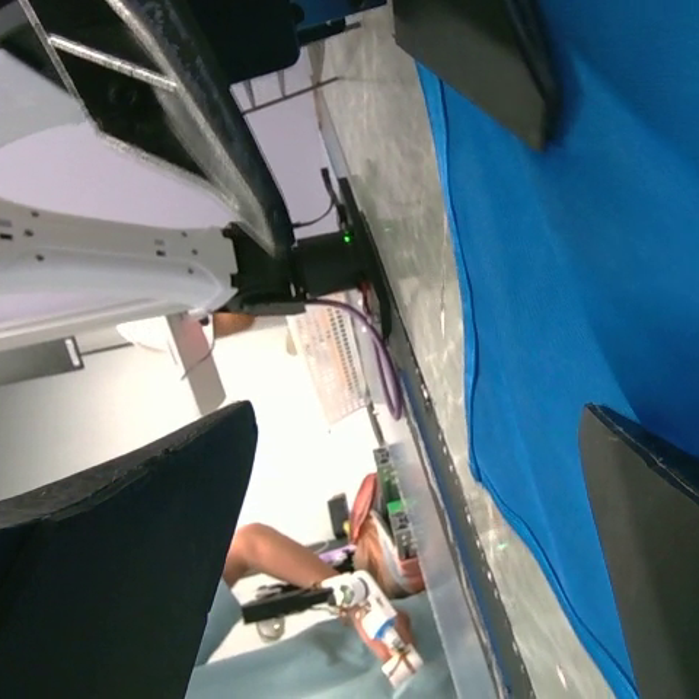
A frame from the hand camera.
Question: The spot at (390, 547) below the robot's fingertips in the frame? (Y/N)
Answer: Y

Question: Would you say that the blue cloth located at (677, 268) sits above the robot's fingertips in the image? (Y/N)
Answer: Y

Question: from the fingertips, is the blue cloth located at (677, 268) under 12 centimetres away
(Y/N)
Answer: Y

